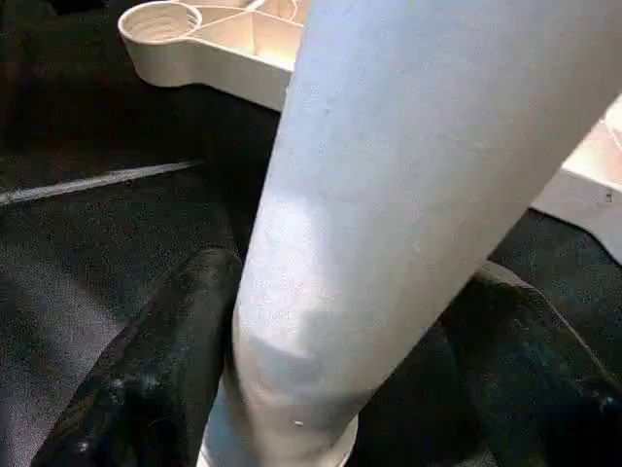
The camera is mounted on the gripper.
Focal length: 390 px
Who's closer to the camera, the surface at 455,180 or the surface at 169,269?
the surface at 455,180
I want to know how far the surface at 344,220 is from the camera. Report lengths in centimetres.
~5.5 centimeters
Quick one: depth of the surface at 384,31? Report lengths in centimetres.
~4.2 centimeters
